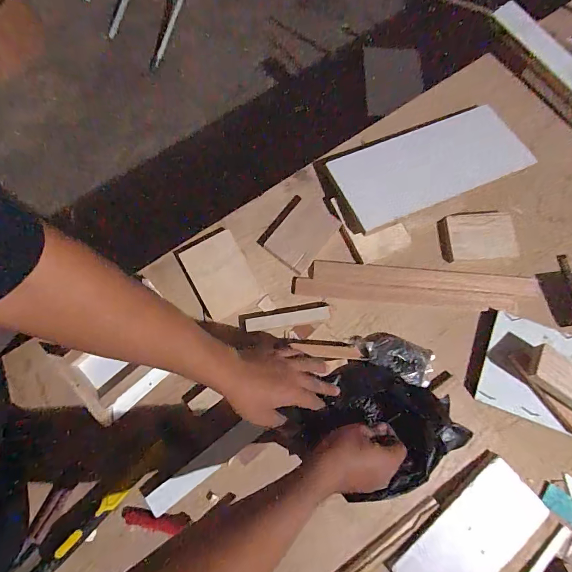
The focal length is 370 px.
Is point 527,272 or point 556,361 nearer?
point 556,361

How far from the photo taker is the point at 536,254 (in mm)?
612

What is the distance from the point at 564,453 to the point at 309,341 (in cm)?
41.0

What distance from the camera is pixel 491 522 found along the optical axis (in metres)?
0.516

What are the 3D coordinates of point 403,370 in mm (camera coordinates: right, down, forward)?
(178, 127, 561)

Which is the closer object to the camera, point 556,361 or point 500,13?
point 556,361

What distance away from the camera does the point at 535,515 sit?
522 mm

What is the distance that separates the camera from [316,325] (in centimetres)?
59.7

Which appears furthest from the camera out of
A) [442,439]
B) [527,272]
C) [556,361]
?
[527,272]

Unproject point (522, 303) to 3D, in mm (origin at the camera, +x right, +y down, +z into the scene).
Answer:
(379, 28, 597)

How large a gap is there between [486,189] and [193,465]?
631mm

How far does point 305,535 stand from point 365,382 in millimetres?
236

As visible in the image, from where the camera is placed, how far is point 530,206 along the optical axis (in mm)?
622

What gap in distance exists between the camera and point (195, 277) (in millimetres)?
604

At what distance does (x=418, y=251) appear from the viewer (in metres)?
0.609

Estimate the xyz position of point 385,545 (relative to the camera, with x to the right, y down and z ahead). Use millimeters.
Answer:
(139, 359, 517)

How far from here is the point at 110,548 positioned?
1.700ft

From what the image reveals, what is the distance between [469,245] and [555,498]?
0.388 meters

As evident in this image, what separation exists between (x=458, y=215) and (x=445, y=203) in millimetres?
29

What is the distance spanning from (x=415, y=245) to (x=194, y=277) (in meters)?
0.364

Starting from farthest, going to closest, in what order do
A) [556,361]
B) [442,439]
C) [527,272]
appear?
[527,272]
[556,361]
[442,439]

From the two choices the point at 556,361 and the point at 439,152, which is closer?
the point at 556,361

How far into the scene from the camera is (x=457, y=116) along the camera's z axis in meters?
0.655
